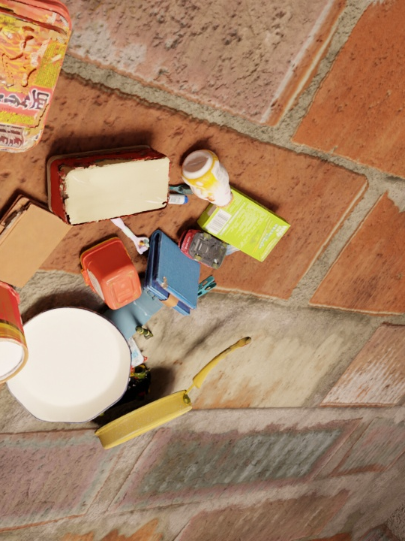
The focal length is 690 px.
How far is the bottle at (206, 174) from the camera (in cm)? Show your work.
Opposite edges: (190, 152), (225, 206)
Physical span ≈ 10.0 cm
Apparent span = sqrt((225 - 190)^2 + (206 - 152)^2) = 64 px
Distance = focal length * physical span / apparent span = 690 * 10.0 / 64 = 107.8 cm
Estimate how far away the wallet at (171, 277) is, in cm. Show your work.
Opposite edges: (156, 230), (187, 314)
Physical span ≈ 15.1 cm
Apparent span = sqrt((187 - 156)^2 + (314 - 230)^2) = 90 px
Distance = focal length * physical span / apparent span = 690 * 15.1 / 90 = 115.8 cm
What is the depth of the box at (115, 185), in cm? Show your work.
Opposite edges: (47, 192), (169, 178)
Physical span ≈ 17.3 cm
Apparent span = sqrt((169 - 47)^2 + (192 - 178)^2) = 123 px
Distance = focal length * physical span / apparent span = 690 * 17.3 / 123 = 97.0 cm
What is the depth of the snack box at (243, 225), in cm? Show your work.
Opposite edges: (208, 205), (274, 247)
Physical span ≈ 13.5 cm
Apparent span = sqrt((274 - 208)^2 + (247 - 205)^2) = 78 px
Distance = focal length * physical span / apparent span = 690 * 13.5 / 78 = 119.4 cm
